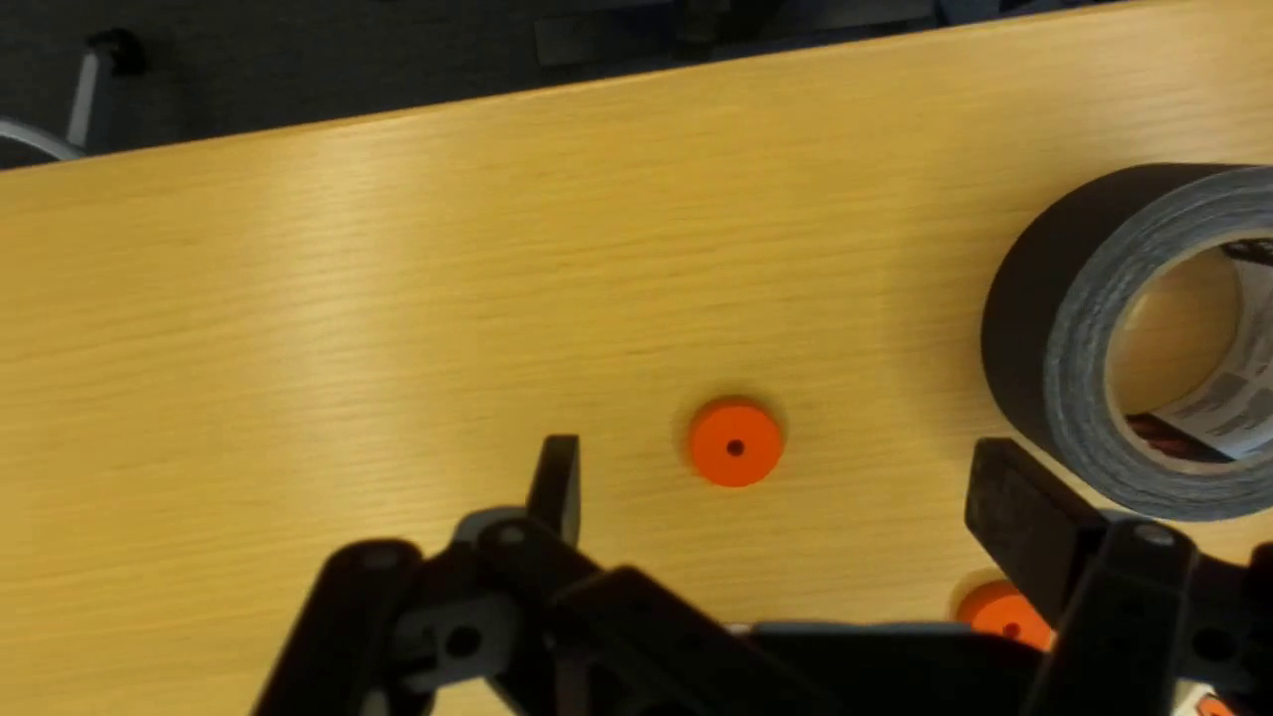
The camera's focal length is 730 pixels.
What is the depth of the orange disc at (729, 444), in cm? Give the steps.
Physical size ≈ 3.8 cm
Edges: (689, 444), (783, 444)
Size in the image = 783 − 689 = 94 px
Depth = focal length × physical size / size in the image = 730 × 3.8 / 94 = 29.5 cm
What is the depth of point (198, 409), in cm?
30.1
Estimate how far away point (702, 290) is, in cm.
28.5
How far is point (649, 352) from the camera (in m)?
0.292
